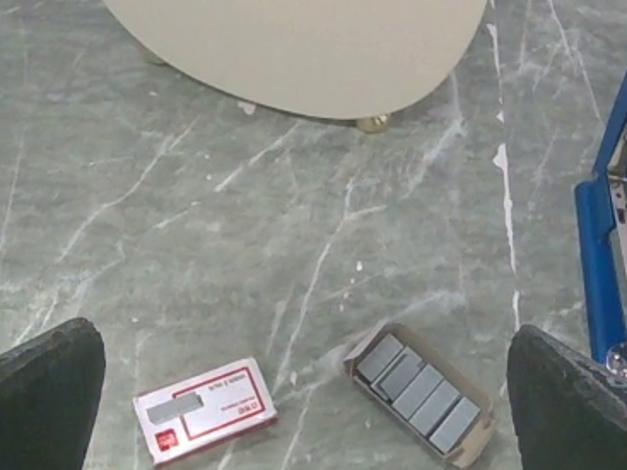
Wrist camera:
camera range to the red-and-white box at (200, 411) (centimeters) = 38.7
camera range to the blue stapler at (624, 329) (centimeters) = 44.5
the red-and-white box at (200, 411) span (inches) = 2.6
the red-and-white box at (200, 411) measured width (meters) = 0.036
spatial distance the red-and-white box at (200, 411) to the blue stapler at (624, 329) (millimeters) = 255
